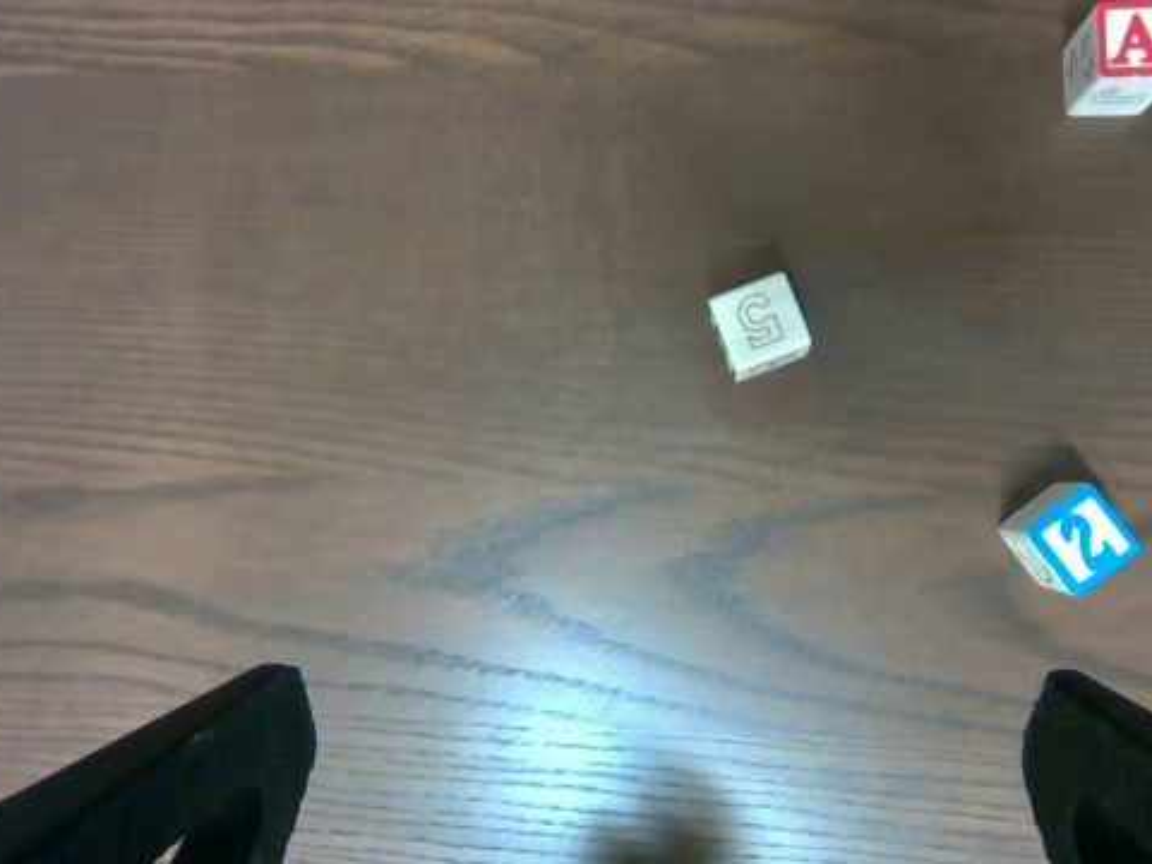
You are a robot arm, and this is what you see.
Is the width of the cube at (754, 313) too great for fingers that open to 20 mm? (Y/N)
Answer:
Y
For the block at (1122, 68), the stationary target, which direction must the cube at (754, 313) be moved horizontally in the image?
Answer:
right
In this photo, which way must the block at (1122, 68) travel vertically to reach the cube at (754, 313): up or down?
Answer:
down
